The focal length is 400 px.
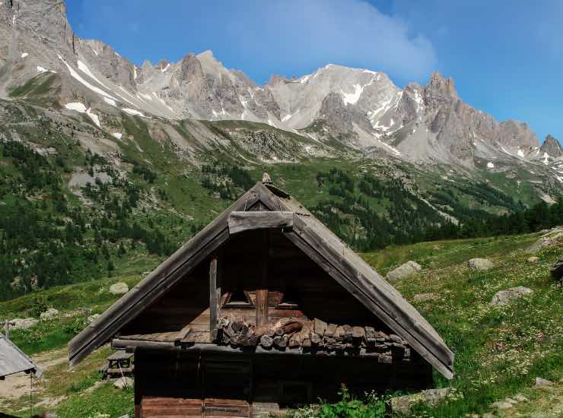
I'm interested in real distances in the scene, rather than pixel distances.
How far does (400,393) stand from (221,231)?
5.23 metres

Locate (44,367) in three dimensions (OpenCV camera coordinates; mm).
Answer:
(-17262, 11554, 29000)

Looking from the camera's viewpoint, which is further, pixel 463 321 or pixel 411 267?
pixel 411 267

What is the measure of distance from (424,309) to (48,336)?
32.4 m

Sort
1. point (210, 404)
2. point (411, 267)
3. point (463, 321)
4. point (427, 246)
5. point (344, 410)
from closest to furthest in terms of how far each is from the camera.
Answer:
1. point (344, 410)
2. point (210, 404)
3. point (463, 321)
4. point (411, 267)
5. point (427, 246)

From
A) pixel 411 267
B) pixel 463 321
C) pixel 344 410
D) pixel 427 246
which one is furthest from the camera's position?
pixel 427 246

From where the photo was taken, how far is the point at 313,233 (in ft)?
25.5

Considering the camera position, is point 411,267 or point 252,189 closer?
point 252,189

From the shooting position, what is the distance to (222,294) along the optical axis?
348 inches

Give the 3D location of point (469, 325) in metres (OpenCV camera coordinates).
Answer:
(8.75, 5.43, 18.50)

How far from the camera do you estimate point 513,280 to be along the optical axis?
79.2 feet

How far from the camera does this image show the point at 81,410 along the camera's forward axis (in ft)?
64.9

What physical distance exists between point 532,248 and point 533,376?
1223 inches

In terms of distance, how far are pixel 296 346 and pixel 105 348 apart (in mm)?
30691

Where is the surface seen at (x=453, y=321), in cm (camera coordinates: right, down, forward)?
(865, 563, 1998)

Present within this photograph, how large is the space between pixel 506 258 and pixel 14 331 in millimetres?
47136

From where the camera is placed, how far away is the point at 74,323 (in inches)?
1523

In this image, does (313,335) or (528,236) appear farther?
(528,236)

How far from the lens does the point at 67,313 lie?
46906 mm

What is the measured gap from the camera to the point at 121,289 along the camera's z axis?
2222 inches

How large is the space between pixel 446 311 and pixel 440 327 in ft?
12.9

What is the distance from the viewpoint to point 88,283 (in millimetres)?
69312

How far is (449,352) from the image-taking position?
7.27 meters
